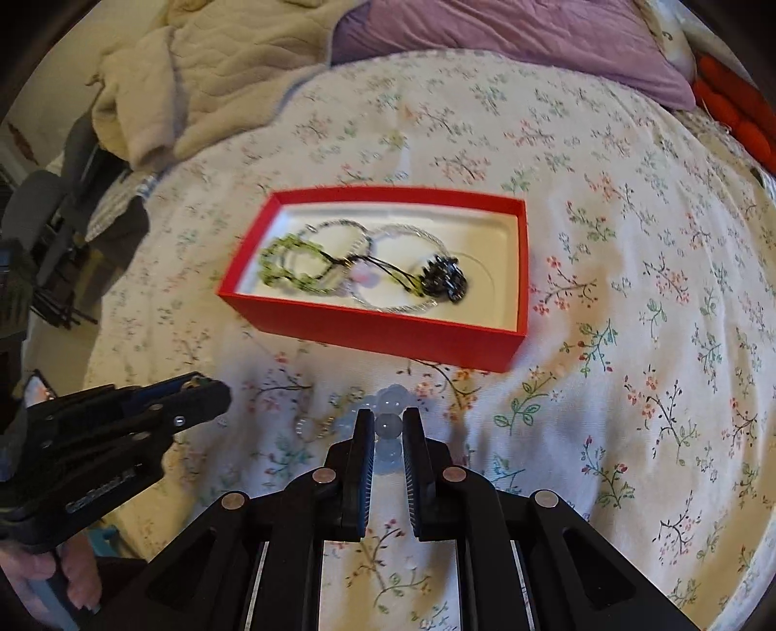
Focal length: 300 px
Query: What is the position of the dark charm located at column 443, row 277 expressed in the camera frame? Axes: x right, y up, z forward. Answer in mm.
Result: (29, 34, 156)
